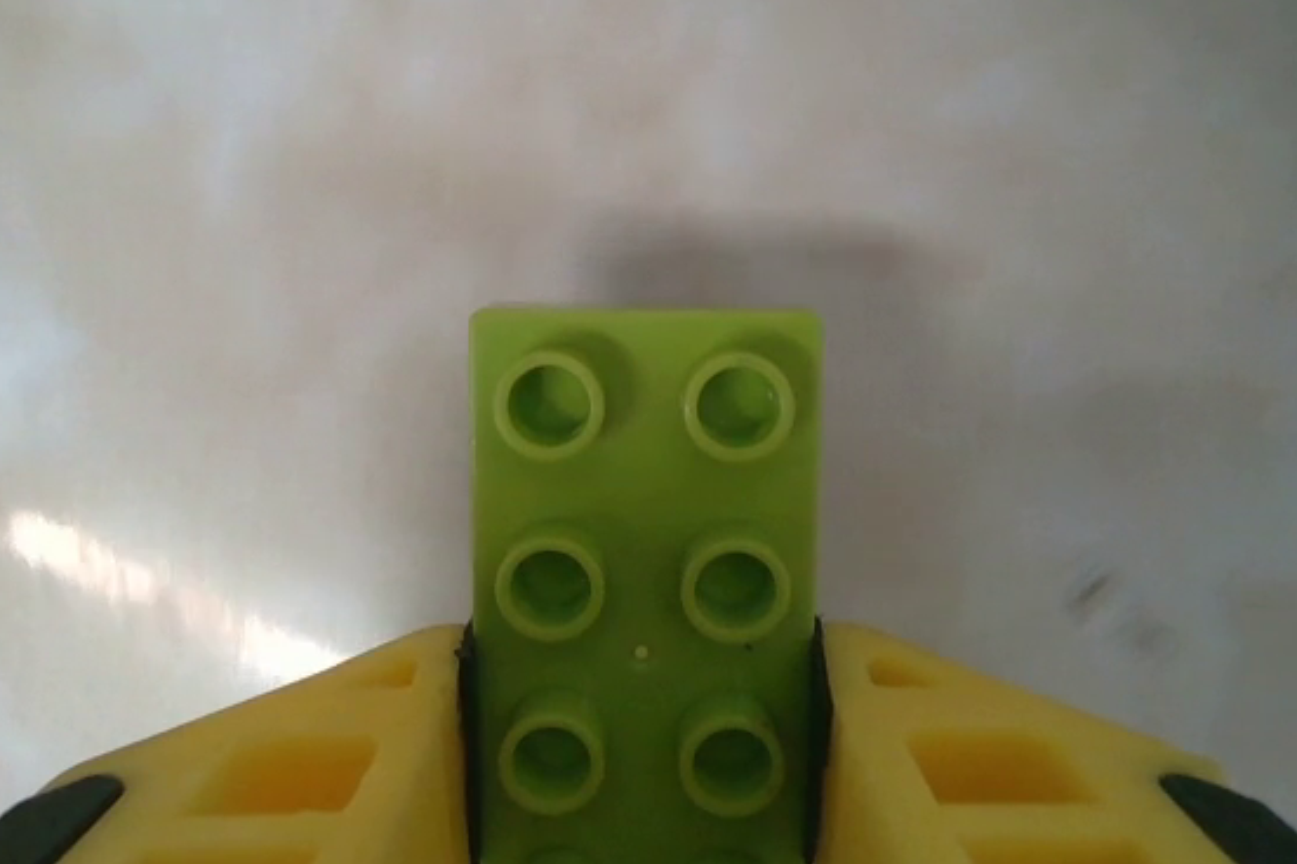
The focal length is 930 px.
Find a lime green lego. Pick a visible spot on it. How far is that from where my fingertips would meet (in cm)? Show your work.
Where the fingertips would meet: at (644, 677), depth ≈ 9.3 cm
Lime green lego: at (646, 436), depth ≈ 8.1 cm
Ahead = object depth - fingertip depth = 8.1 - 9.3 = -1.2 cm
Right of the fingertips ≈ 0.0 cm
Down from the fingertips ≈ -2.6 cm
Straight-line distance = √(ahead² + right² + down²) = √((-1.2)² + 0.0² + (-2.6)²) = 2.9 cm
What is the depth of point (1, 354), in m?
0.110
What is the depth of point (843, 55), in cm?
10.8
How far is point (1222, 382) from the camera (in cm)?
10.8
